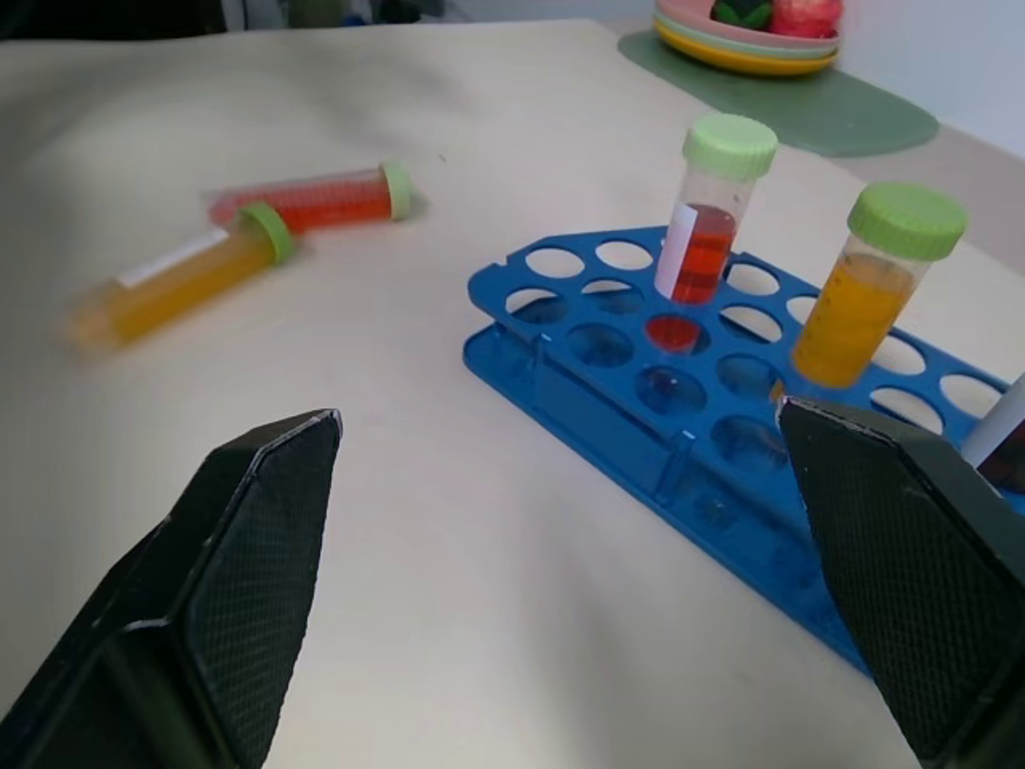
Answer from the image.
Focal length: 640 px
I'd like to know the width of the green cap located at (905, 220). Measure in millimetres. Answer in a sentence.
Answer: The breadth of the green cap located at (905, 220) is about 33 millimetres.
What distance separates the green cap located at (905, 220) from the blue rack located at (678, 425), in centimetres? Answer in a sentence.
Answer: The green cap located at (905, 220) and the blue rack located at (678, 425) sit about 9.9 centimetres from each other.
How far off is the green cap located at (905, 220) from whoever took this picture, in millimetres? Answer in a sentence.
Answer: From the viewpoint of this photo, the green cap located at (905, 220) is 204 millimetres away.
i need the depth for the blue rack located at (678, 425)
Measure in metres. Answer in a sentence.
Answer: Seen from the camera, the blue rack located at (678, 425) lies at a depth of 0.226 metres.
